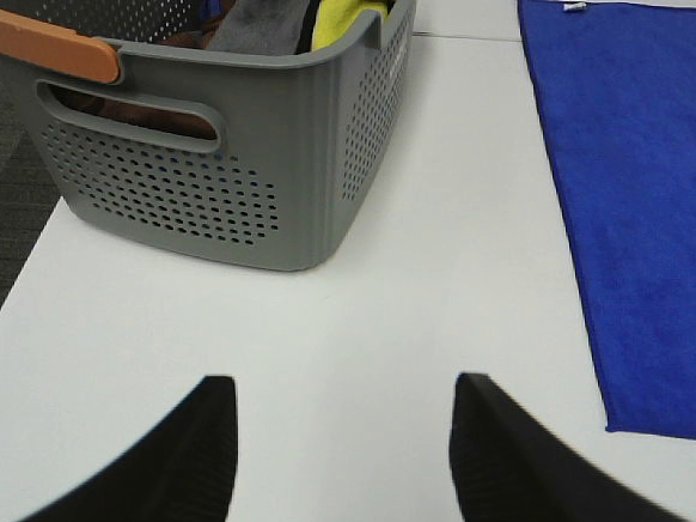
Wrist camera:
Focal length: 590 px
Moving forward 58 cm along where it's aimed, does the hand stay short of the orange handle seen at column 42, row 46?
No.
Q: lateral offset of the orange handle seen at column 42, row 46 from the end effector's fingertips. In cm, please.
16.3 cm left.
